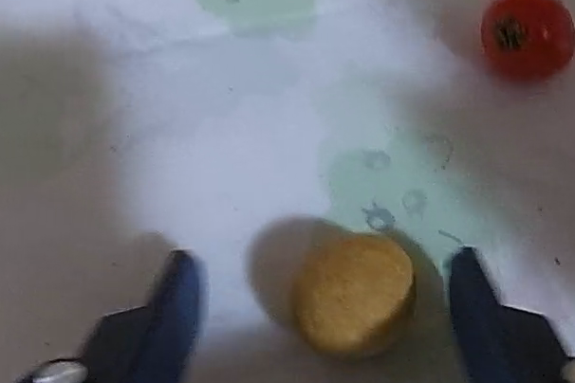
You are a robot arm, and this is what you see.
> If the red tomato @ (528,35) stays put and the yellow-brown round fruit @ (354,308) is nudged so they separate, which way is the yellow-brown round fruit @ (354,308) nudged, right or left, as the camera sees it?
Left
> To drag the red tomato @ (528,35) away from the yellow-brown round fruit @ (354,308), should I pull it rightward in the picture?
Yes
